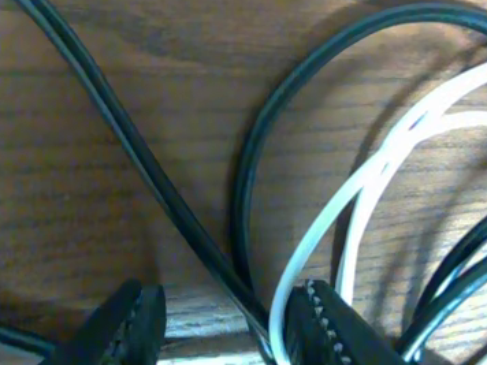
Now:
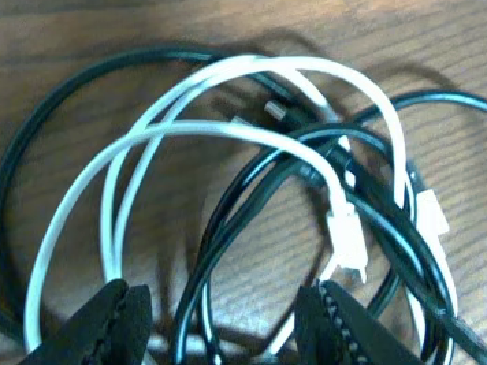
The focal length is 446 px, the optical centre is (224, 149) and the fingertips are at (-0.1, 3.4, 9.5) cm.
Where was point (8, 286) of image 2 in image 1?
[238, 247]
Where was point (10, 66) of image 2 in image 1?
out of view
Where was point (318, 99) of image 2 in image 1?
out of view
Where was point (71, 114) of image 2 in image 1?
[341, 66]
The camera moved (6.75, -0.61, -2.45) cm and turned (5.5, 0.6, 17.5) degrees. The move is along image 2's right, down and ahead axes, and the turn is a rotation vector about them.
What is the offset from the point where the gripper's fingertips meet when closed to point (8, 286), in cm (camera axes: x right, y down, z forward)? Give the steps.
Same point in image 1: (238, 247)
Lens distortion: small
Without the rotation = (238, 247) rotated by (-5.5, -0.6, -17.5) degrees = (270, 284)
Disparity in x = 270 - 8 = 262 px
Pixels from centre = 270 - 224 = 46 px
Depth = (focal length · move right - pixels from centre · move ahead) / disparity = (446 · 6.75 - 46 · (-2.45)) / 262 = (3010.5 - (-112.7)) / 262 = 3123.2 / 262 = 11.9 cm
Right of the camera = (x - centre x) · depth / focal length = (8 - 224) · 11.9 / 446 = -5.8 cm
Down from the camera = (y - centre y) · depth / focal length = (286 - 149) · 11.9 / 446 = 3.7 cm
From the fingertips = (right, down, depth) - fingertips = (-5.8, 3.7, 11.9) - (-0.1, 3.4, 9.5) = (-5.7, 0.3, 2.4) cm
Between the fingers? no
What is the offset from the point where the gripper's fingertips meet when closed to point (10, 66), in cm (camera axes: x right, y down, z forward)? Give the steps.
Same point in image 1: out of view, so can't triangulate
Depth by eye ≈ 13.0 cm
Right of the camera = (x - centre x) · depth / focal length = (10 - 224) · 13.0 / 446 = -6.2 cm
Down from the camera = (y - centre y) · depth / focal length = (66 - 149) · 13.0 / 446 = -2.4 cm
From the fingertips = (right, down, depth) - fingertips = (-6.2, -2.4, 13.0) - (-0.1, 3.4, 9.5) = (-6.1, -5.8, 3.5) cm
Between the fingers? no
